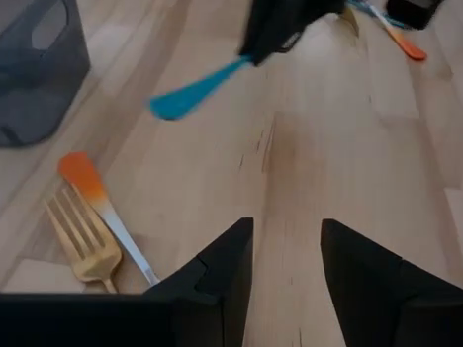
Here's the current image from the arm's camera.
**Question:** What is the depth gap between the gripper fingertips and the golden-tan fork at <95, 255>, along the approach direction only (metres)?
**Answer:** About 0.066 metres along the axis.

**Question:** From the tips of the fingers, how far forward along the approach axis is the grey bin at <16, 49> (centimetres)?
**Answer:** 10.9 centimetres along the approach axis.

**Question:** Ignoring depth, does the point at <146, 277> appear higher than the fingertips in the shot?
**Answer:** No.

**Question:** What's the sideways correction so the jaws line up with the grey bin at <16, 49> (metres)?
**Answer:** Close to 0.159 metres left.

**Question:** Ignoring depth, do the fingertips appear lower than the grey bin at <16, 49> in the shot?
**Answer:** Yes.

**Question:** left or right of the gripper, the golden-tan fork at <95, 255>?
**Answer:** Left!

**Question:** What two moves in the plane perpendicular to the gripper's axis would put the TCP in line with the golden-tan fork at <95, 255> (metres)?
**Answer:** You'd move 0.110 metres left and 0.051 metres down.

